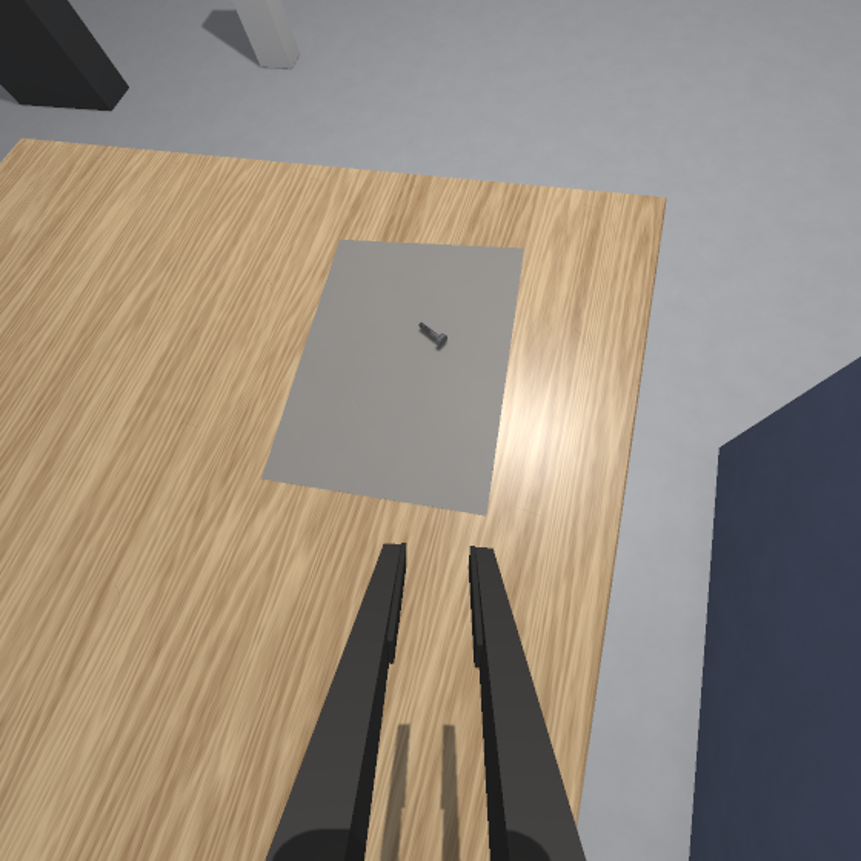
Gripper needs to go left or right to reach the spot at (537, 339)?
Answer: right
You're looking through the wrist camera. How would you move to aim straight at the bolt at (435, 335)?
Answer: 0.009m left, 0.008m up
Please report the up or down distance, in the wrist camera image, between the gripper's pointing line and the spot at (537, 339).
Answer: 0.006m up
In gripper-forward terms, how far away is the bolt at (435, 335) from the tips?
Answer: 0.290m
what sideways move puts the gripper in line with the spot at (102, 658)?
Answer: 0.270m left
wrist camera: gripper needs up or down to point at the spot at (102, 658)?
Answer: down
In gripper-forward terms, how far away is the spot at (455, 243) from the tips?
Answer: 0.379m
